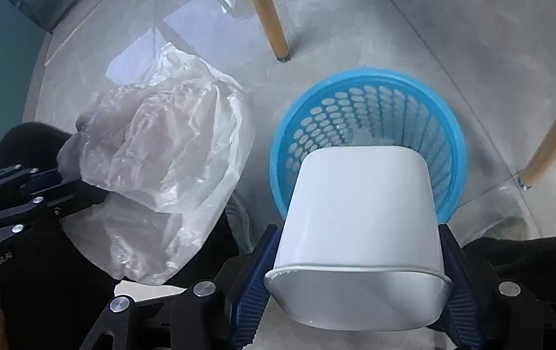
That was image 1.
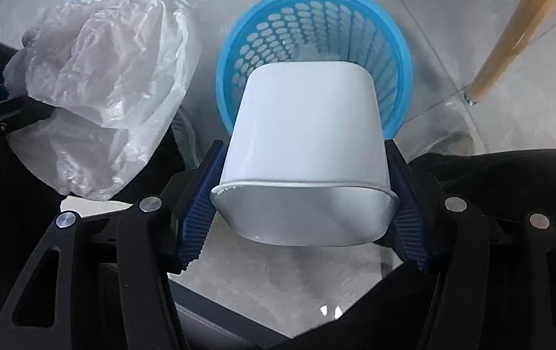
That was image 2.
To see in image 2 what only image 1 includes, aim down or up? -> up
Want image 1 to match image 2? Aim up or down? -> down
